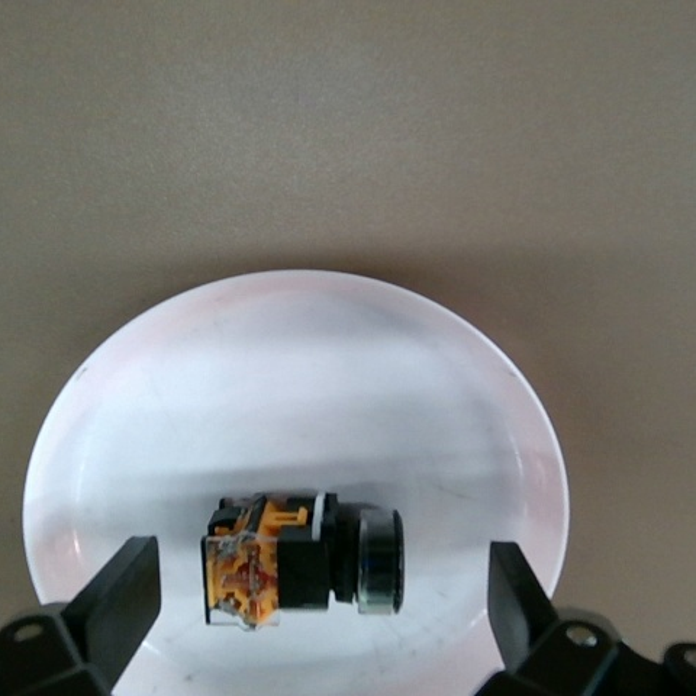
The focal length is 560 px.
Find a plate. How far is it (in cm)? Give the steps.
Pixel: (277, 380)
Edge pixels: (26, 483), (566, 483)
Apparent span = 566 - 26 = 540 px
Physical span: about 17.9 cm
Distance from the camera = focal length * physical span / apparent span = 560 * 17.9 / 540 = 18.6 cm
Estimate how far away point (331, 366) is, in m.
0.194
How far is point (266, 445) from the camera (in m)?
0.200
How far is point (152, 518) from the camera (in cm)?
20.2
